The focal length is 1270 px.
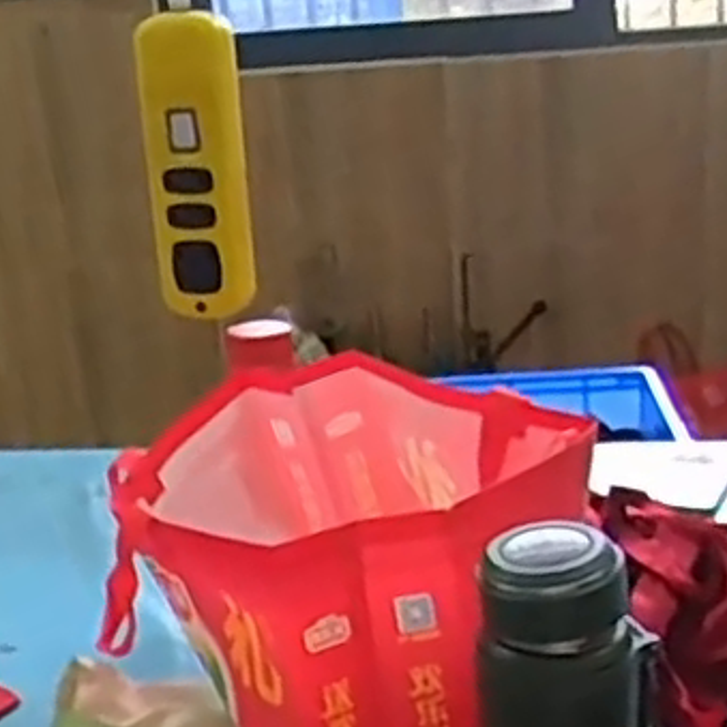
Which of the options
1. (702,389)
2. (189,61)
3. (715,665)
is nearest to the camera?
(189,61)

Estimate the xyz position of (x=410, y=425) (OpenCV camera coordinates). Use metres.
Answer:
(0.034, 0.045, 0.915)

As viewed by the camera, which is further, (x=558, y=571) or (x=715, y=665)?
(x=715, y=665)

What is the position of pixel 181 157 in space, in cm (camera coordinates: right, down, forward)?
(-11.3, -12.7, 78.9)

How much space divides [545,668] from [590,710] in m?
0.033

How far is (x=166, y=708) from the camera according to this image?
2.649ft

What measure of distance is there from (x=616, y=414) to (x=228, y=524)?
962mm

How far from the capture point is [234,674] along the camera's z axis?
756 millimetres

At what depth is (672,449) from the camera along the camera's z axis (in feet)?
4.803

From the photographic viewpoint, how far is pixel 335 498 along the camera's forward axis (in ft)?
3.226

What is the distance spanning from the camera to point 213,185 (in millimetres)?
790

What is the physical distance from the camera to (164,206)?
802 millimetres

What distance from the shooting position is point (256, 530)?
1.018m

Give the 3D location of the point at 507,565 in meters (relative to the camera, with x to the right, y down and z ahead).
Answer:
(0.071, 0.100, 0.626)

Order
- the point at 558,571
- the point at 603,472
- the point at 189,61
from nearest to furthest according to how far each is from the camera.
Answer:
1. the point at 558,571
2. the point at 189,61
3. the point at 603,472

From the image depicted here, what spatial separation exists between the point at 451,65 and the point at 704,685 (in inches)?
81.04

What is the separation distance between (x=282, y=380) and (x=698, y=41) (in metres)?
2.010

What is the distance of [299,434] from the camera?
96.6 cm

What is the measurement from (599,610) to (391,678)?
0.453ft

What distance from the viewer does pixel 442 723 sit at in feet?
2.314

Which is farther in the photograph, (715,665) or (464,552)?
(715,665)

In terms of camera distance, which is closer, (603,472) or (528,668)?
(528,668)

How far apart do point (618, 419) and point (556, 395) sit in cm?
13.3
